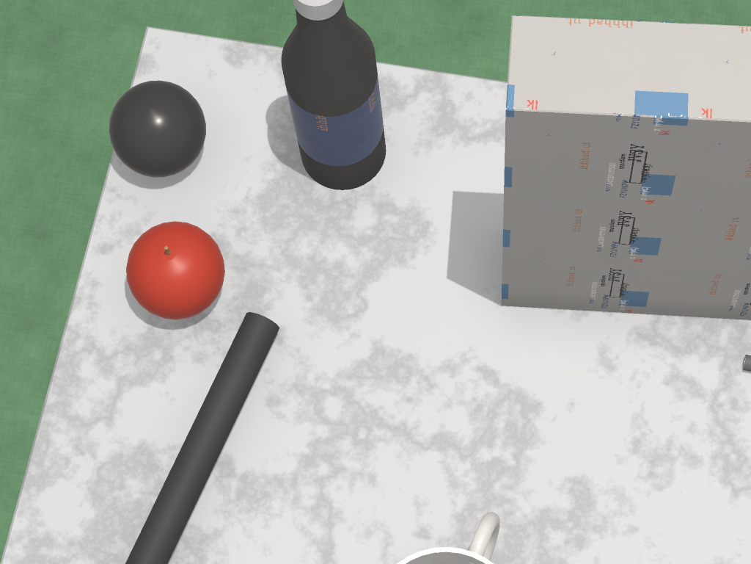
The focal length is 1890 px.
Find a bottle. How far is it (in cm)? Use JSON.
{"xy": [334, 95], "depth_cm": 118.8}
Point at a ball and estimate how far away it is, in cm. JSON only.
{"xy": [157, 128], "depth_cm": 127.4}
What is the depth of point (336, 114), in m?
1.209
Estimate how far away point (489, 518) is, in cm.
114.4
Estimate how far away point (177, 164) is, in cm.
129.1
